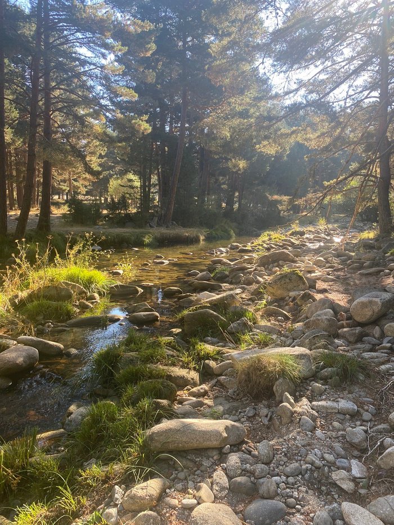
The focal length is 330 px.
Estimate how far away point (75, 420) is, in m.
3.139
